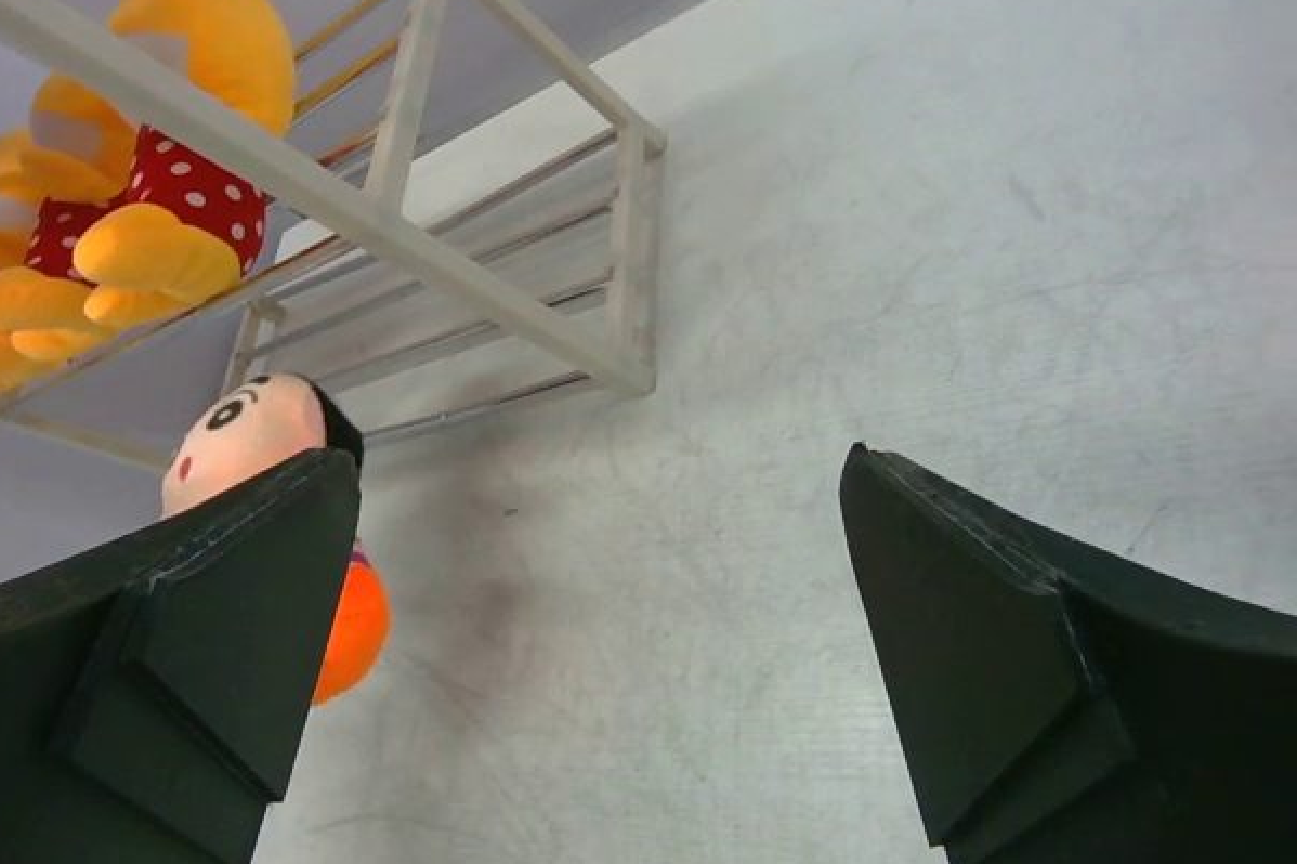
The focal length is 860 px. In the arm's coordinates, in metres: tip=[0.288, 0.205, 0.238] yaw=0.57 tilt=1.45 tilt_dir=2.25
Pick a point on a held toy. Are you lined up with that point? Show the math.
Held toy: pixel (247, 442)
Spot straight below the gripper: (1014, 664)
Error right in the picture ≈ -0.297 m
Error up in the picture ≈ 0.119 m
Picture right, in the arm's axes = (cos(yaw), sin(yaw)) = (cos(0.57), sin(0.57)) = (0.842, 0.540)
Picture up, in the arm's axes = (-sin(yaw), cos(yaw)) = (-0.540, 0.842)
Move = error right * picture right + error up * picture up = -0.297 * (0.842, 0.540) + 0.119 * (-0.540, 0.842) = (-0.314, -0.060) m
New position = tip + move = (0.288, 0.205) + (-0.314, -0.060) = (-0.026, 0.145) m
Length of the move = sqrt((-0.314)^2 + (-0.060)^2) = 0.320 m
Lined up (within 0.02 m)? 0.320 >= 0.02, so no
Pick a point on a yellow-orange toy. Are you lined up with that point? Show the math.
Yellow-orange toy: pixel (152, 159)
Spot straight below the gripper: (1014, 664)
Error right in the picture ≈ -0.255 m
Error up in the picture ≈ 0.216 m
Picture right, in the arm's axes = (cos(yaw), sin(yaw)) = (cos(0.57), sin(0.57)) = (0.842, 0.540)
Picture up, in the arm's axes = (-sin(yaw), cos(yaw)) = (-0.540, 0.842)
Move = error right * picture right + error up * picture up = -0.255 * (0.842, 0.540) + 0.216 * (-0.540, 0.842) = (-0.331, 0.044) m
New position = tip + move = (0.288, 0.205) + (-0.331, 0.044) = (-0.043, 0.249) m
Length of the move = sqrt((-0.331)^2 + 0.044^2) = 0.334 m
Lined up (within 0.02 m)? 0.334 >= 0.02, so no
